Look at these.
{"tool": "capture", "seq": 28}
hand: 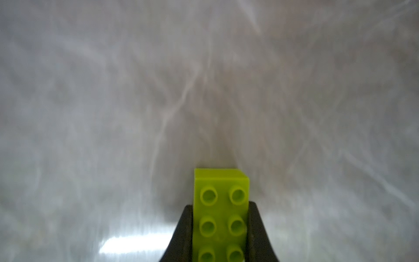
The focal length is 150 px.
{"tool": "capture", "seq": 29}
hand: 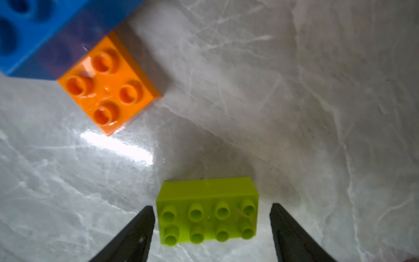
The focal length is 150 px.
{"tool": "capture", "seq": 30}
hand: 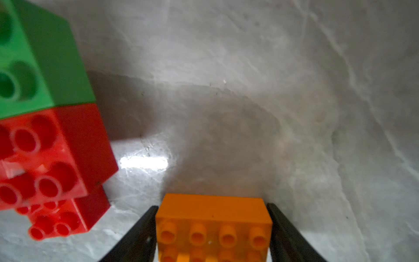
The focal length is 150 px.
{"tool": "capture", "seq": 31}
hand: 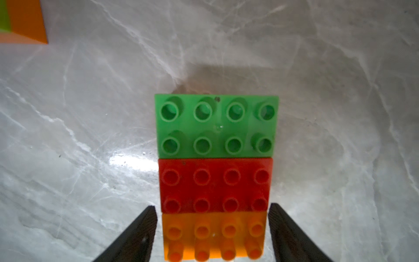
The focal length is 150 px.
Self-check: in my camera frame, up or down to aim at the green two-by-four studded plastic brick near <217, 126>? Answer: Up
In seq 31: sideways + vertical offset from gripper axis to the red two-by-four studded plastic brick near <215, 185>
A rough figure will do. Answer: 0 centimeters right; 3 centimeters up
